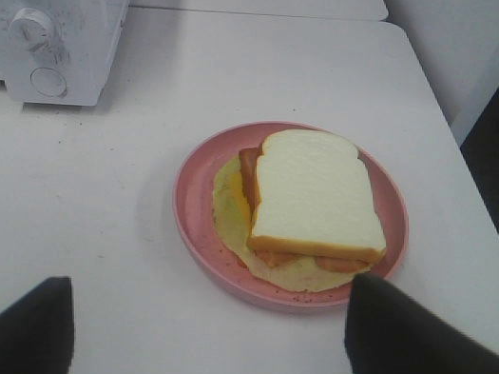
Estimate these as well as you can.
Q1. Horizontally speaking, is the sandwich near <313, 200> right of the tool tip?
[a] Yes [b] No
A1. a

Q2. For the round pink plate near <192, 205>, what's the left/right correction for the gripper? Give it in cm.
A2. Left by 1.1 cm

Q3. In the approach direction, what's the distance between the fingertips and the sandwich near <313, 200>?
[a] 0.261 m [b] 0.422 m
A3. a

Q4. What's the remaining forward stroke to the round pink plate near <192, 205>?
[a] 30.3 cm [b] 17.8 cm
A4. a

